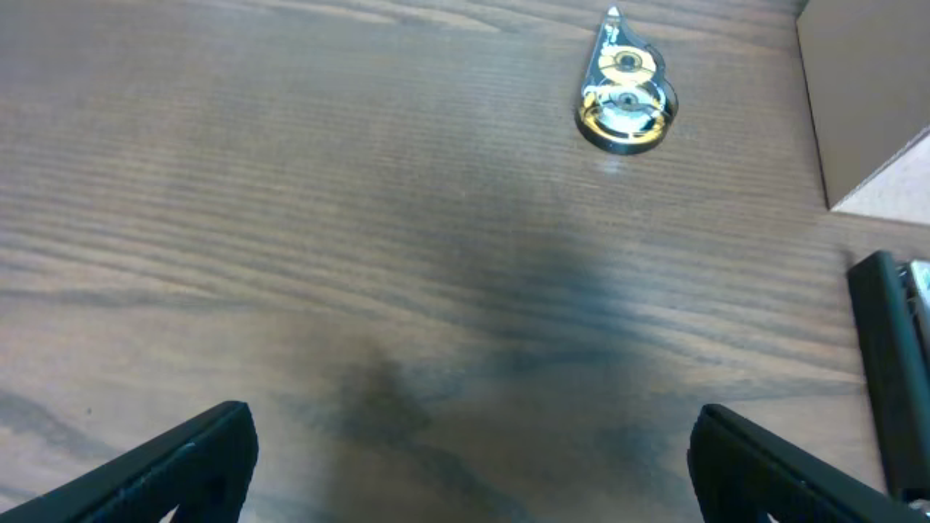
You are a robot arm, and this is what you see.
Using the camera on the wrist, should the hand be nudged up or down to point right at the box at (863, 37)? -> up
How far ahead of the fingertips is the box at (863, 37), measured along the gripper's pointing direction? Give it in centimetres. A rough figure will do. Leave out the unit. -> 16
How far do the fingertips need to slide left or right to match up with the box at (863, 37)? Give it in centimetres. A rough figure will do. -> 17 right
